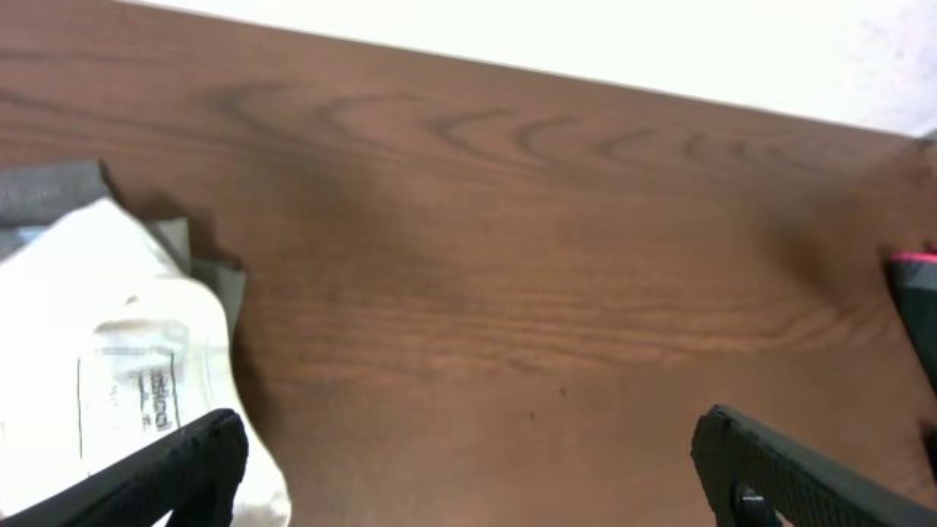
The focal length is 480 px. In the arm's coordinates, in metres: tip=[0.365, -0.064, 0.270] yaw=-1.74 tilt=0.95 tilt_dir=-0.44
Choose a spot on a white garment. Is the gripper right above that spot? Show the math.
White garment: at (114, 360)
Where the gripper would land: (329, 470)
Offset right in the image ≈ -0.118 m
Offset up in the image ≈ 0.044 m
Image right, in the arm's axes = (cos(yaw), sin(yaw)) = (cos(-1.74), sin(-1.74)) = (-0.168, -0.986)
Image up, in the arm's axes = (-sin(yaw), cos(yaw)) = (0.986, -0.168)
Move = offset right × image right + offset up × image up = -0.118 × (-0.168, -0.986) + 0.044 × (0.986, -0.168) = (0.063, 0.109) m
New position = tip + move = (0.365, -0.064) + (0.063, 0.109) = (0.428, 0.045) m
Length of the move = √(0.063² + 0.109²) = 0.126 m
Lined up (within 0.02 m)? 0.126 ≥ 0.02, so no
